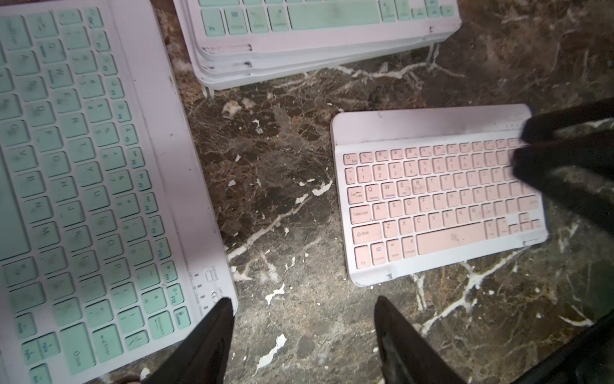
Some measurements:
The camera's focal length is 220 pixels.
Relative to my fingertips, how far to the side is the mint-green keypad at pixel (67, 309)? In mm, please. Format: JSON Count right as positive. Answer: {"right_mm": -160}
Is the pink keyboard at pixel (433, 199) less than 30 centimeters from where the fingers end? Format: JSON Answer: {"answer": true}
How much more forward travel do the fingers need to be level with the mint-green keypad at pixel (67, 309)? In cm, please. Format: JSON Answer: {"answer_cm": 3.3}
